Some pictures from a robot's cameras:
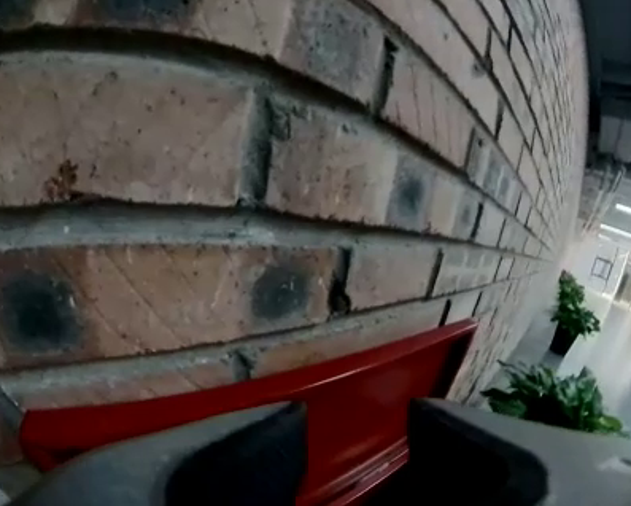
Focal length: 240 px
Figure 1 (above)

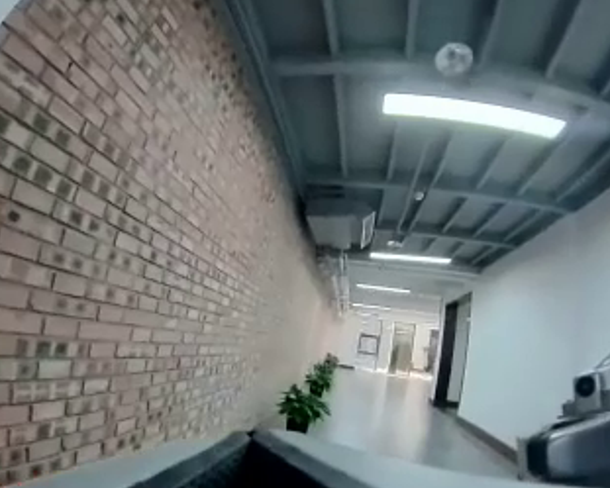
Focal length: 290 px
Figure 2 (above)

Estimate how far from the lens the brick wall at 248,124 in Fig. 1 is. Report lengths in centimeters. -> ~9.5 centimeters
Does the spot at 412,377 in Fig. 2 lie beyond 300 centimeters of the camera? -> yes
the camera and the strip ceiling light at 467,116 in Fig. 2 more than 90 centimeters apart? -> yes
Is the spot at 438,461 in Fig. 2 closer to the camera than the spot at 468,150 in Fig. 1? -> no
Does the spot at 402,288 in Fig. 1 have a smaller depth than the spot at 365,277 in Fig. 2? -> yes
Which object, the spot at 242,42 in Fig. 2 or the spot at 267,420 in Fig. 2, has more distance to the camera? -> the spot at 267,420 in Fig. 2
